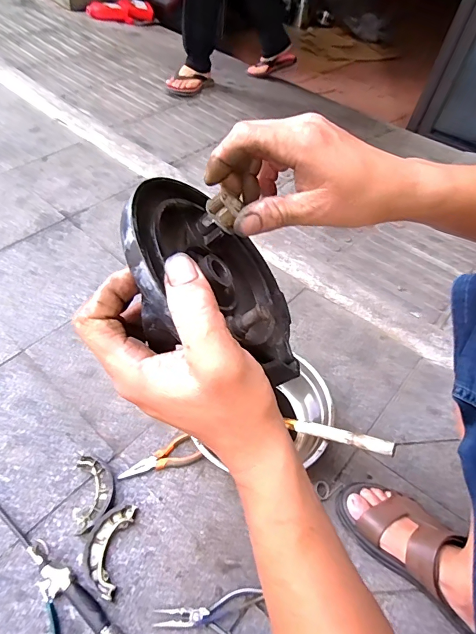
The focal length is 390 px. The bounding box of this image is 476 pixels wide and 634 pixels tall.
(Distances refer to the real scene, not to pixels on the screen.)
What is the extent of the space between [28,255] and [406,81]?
2.256 meters

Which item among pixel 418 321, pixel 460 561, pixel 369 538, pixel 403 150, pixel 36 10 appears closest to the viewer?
pixel 460 561

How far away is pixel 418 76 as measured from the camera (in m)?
2.252

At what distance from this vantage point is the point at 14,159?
115.6 centimetres

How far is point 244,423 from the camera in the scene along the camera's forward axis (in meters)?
0.212

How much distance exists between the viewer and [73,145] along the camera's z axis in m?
1.226

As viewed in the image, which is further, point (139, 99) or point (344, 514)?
point (139, 99)

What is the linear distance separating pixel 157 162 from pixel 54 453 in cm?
86.3

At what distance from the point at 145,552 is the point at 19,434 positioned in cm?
29.4

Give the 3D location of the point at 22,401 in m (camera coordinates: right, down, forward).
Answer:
(-0.395, 0.154, 0.715)

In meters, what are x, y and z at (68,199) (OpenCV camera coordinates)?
(-0.469, -0.326, 1.073)

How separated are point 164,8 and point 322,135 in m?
2.506

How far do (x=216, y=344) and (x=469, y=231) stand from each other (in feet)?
0.823

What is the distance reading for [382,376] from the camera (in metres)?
0.818

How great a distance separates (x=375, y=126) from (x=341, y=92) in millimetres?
508

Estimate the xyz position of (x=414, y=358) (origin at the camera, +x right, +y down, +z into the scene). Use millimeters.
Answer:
(379, 88, 852)

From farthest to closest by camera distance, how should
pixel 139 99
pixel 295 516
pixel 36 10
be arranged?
pixel 36 10
pixel 139 99
pixel 295 516

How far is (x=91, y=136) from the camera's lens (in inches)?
49.10

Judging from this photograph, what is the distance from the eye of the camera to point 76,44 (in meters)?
1.670

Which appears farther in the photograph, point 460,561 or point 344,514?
point 344,514

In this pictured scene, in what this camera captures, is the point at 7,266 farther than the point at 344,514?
Yes

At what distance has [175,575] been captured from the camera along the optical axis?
56.9 cm

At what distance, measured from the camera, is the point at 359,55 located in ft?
7.800
